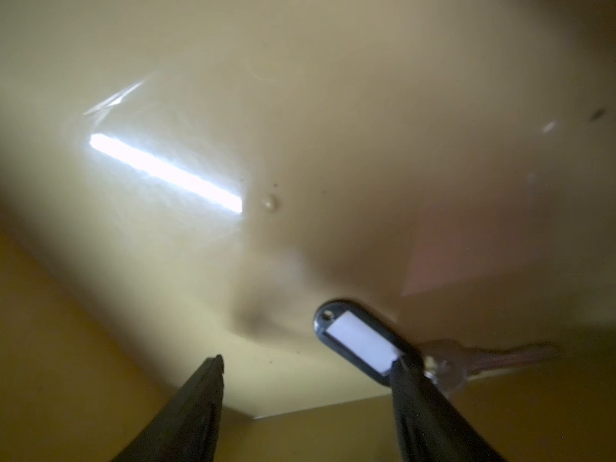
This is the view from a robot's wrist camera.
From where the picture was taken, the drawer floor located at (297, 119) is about 2.8 in away.
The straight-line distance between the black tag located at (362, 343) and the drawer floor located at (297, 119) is 3.1 in.
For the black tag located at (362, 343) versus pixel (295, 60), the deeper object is the black tag located at (362, 343).
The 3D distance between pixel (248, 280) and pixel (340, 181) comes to 1.9 in.
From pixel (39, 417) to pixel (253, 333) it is 2.9 in.
